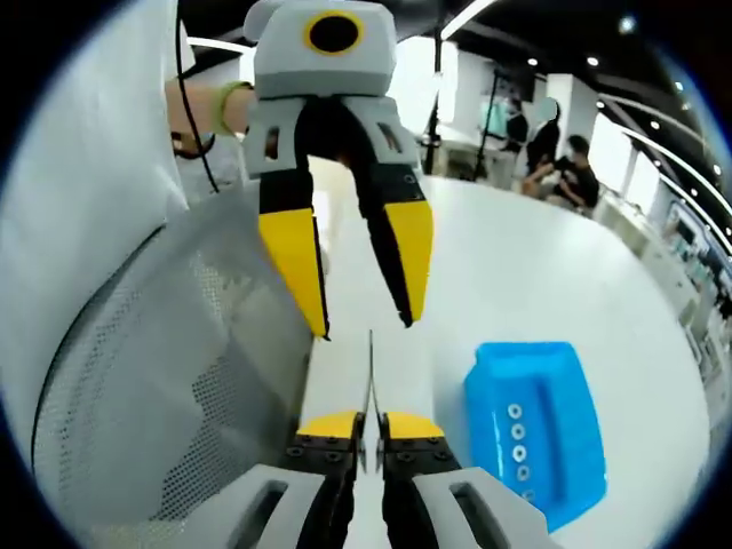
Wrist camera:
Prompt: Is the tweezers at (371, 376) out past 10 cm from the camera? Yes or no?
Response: Yes

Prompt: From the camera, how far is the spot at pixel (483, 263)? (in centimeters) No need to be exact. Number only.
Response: 36

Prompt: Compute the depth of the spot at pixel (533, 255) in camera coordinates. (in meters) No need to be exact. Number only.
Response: 0.39

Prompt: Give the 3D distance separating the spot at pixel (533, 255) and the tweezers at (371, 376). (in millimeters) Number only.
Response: 399

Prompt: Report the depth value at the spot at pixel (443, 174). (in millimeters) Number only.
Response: 2534

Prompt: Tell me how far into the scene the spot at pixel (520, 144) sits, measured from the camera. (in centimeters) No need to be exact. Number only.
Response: 156

